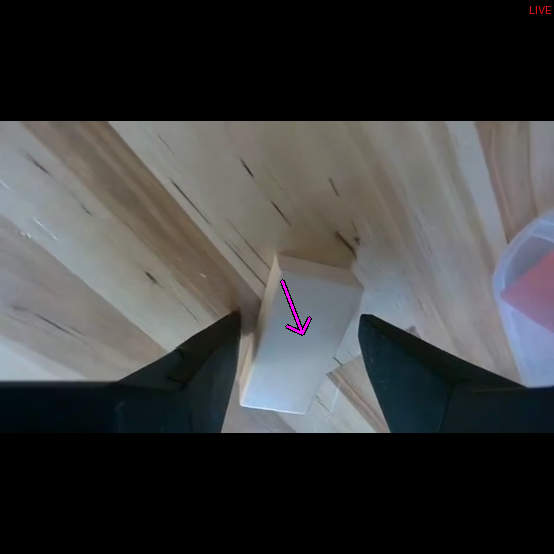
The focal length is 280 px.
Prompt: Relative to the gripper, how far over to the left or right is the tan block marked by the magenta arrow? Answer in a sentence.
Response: The side-to-side move that centers the gripper on the tan block marked by the magenta arrow is 2 mm to the left.

